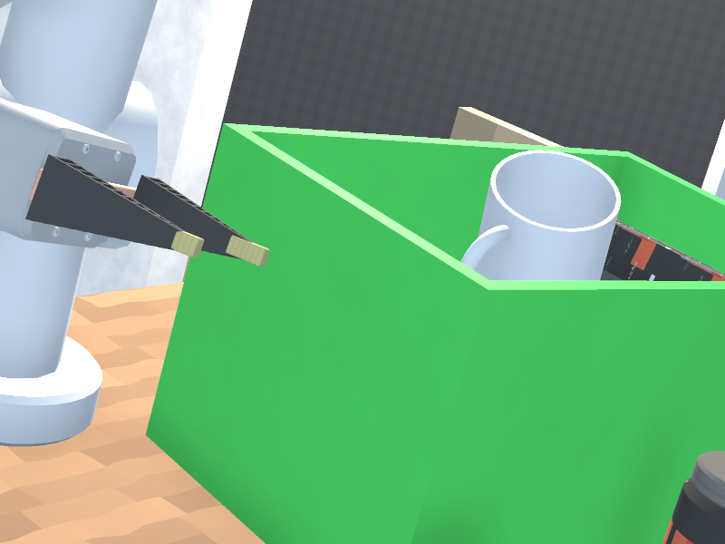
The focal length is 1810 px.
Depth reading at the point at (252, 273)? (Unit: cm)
111.6
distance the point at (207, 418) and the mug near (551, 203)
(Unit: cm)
26.9
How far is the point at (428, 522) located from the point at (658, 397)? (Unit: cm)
17.6
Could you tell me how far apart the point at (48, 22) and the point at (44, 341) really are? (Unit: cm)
21.3
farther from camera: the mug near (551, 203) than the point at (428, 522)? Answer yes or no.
Yes.
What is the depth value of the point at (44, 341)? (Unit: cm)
115.0
